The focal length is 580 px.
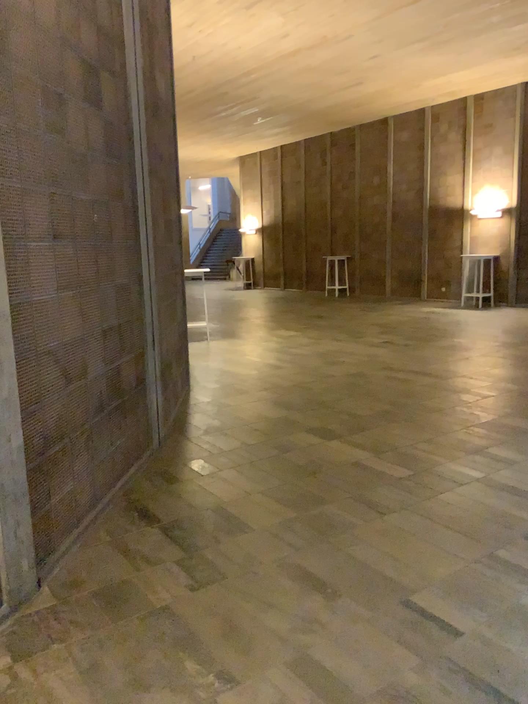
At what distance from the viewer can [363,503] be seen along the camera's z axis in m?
3.46

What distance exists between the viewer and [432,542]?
2.99 m

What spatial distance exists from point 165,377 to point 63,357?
1.82 m

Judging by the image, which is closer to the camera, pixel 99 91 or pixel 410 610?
pixel 410 610

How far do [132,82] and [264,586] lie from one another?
3294 mm

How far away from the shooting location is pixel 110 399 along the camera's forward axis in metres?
3.56

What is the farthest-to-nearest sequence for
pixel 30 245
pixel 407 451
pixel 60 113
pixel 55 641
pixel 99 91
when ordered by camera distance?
pixel 407 451, pixel 99 91, pixel 60 113, pixel 30 245, pixel 55 641

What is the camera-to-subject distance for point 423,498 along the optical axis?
3500 millimetres

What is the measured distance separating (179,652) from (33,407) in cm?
122

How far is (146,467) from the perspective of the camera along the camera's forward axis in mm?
4086

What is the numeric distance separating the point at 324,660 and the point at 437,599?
62 cm

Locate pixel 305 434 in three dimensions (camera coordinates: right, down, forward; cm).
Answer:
(34, 73, 472)

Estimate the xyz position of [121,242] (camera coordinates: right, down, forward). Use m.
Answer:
(-0.91, -0.66, 3.77)

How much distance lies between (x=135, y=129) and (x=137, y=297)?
1157 mm

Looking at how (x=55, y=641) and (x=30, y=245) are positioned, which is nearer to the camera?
(x=55, y=641)

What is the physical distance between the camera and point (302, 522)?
3.25m

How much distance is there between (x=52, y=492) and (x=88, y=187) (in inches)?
64.5

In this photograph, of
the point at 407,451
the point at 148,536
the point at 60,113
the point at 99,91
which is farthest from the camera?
the point at 407,451

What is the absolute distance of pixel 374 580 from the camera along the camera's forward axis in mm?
2670

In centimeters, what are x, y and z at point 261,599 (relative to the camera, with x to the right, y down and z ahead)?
(-1, 111, 255)

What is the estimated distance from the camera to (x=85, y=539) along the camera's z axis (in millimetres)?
3092

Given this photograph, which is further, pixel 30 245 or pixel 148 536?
pixel 148 536

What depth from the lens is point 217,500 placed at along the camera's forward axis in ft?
11.7
